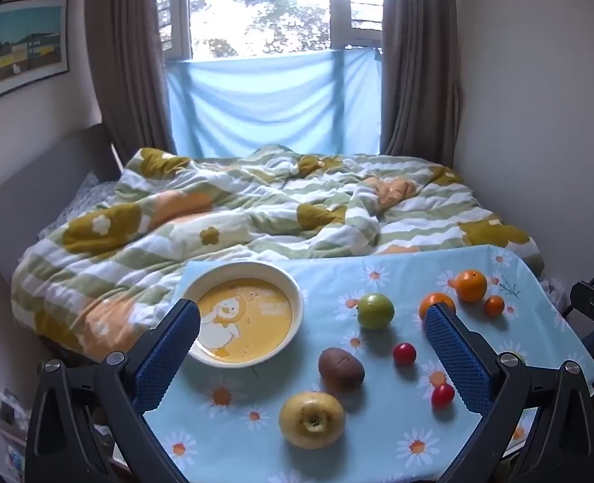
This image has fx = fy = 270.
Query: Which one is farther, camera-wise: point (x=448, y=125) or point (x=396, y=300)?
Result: Point (x=448, y=125).
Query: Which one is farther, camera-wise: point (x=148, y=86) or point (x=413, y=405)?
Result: Point (x=148, y=86).
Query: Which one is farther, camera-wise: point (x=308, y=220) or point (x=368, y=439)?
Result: Point (x=308, y=220).
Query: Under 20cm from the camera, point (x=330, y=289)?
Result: No.
